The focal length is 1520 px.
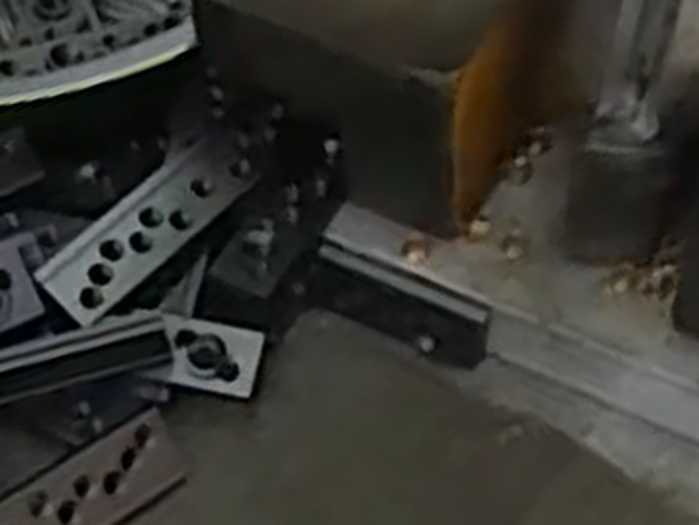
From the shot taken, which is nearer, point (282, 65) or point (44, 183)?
point (282, 65)

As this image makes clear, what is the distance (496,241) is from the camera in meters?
0.36

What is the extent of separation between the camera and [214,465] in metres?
0.34

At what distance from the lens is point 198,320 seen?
34.6cm

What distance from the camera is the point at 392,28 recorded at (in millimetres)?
319

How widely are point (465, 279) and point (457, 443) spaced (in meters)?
0.04

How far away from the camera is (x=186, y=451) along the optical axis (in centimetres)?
34.0

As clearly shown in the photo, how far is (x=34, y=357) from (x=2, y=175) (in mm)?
51

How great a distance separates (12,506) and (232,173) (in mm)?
96

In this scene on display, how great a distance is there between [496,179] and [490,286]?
40 mm

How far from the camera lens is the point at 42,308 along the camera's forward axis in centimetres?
33.6

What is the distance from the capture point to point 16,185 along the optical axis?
0.35m

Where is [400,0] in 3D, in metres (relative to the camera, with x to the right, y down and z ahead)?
(0.011, -0.055, 0.325)

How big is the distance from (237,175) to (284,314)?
3.6 cm

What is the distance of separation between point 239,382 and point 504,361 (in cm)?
6.5

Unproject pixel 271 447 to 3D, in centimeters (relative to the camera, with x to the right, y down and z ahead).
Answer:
(-1.8, 4.2, 34.7)

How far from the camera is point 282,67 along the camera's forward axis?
32.7 cm

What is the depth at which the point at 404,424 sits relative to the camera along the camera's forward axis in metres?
0.36

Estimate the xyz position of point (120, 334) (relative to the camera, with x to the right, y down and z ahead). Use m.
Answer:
(-0.051, 0.016, 0.335)

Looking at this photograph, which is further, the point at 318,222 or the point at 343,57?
the point at 318,222

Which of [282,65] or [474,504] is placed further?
[474,504]
